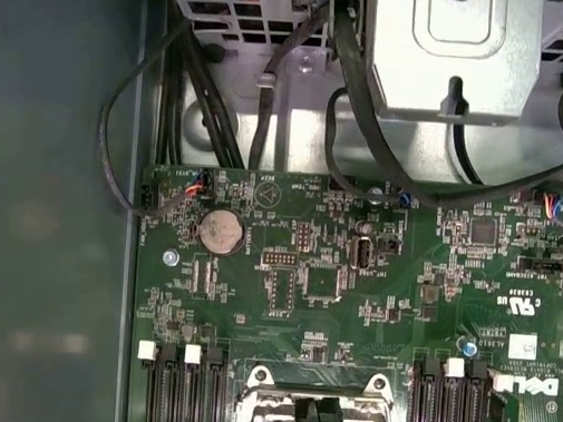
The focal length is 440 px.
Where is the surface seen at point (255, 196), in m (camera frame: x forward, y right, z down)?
(0.211, -0.012, -0.007)

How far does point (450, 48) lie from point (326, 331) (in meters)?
0.133

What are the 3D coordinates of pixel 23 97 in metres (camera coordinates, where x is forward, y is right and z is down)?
(0.126, -0.072, -0.032)

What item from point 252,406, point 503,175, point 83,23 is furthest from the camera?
point 503,175

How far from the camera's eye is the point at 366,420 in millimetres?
182

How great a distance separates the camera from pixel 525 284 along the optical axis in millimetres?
204

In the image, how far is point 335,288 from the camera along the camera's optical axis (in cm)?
20.7

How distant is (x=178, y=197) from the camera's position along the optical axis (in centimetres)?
19.4

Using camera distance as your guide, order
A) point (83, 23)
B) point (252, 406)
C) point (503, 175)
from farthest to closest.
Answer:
1. point (503, 175)
2. point (252, 406)
3. point (83, 23)

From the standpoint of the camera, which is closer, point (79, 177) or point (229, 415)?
point (79, 177)

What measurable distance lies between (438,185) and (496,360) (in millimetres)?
88

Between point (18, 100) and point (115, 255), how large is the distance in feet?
0.284

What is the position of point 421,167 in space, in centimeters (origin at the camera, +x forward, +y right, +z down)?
(22.2, 7.1, -2.2)

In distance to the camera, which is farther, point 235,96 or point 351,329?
point 235,96

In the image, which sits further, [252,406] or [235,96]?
[235,96]

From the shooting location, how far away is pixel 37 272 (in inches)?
5.34

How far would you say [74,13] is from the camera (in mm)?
150

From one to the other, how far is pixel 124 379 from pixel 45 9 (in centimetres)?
15.6

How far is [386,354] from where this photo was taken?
0.671 ft

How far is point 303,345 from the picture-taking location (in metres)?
0.206

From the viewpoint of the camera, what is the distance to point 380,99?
0.132 metres

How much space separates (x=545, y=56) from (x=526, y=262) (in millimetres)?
98

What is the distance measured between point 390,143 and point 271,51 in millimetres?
76
